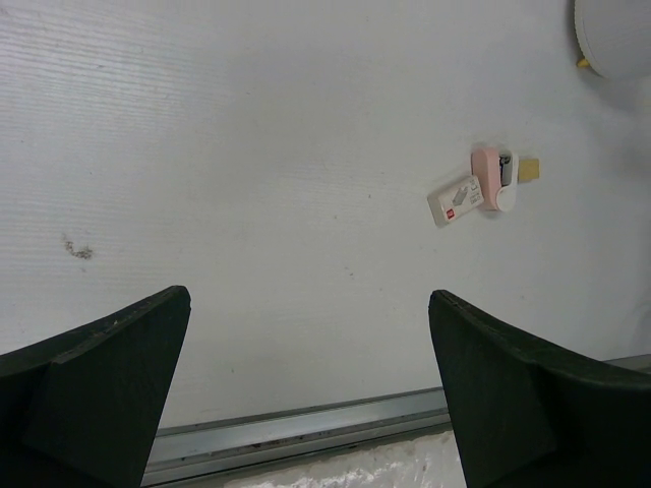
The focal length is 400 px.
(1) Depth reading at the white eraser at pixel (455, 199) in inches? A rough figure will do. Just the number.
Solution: 15
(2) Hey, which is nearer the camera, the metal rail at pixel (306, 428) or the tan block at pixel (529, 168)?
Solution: metal rail
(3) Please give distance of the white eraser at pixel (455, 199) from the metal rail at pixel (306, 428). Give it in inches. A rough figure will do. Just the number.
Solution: 10
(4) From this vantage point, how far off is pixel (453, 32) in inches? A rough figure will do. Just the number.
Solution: 15
